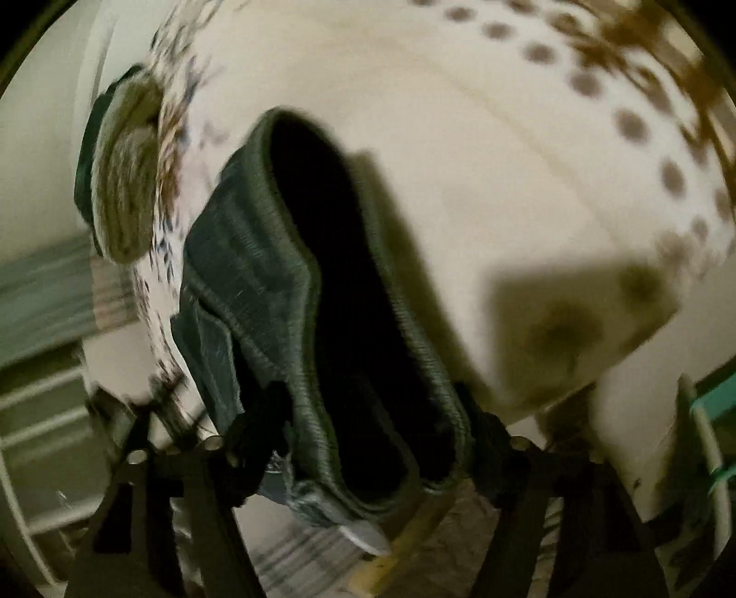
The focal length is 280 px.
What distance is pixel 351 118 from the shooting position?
84 millimetres

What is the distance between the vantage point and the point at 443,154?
0.071 m

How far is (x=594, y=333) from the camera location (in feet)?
0.197

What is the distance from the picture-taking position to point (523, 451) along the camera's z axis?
2.51 inches

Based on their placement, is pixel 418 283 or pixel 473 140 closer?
pixel 473 140

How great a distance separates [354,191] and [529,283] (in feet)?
0.209

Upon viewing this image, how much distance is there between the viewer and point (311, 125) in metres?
0.092

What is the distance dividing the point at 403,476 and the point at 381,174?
0.332 feet

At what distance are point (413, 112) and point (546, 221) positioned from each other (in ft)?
0.168

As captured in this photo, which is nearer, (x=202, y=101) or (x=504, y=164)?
(x=504, y=164)

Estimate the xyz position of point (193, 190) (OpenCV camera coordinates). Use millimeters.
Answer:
(-140, -96, 180)

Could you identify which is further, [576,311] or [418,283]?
[418,283]

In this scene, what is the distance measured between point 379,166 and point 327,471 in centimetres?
9.8

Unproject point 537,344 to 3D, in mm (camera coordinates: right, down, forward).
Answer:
(51, 10, 72)

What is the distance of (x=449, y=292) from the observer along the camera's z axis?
85 mm

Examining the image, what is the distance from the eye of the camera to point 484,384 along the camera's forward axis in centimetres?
8.8

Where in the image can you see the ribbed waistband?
(295,295)

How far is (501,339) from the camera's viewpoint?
79 mm
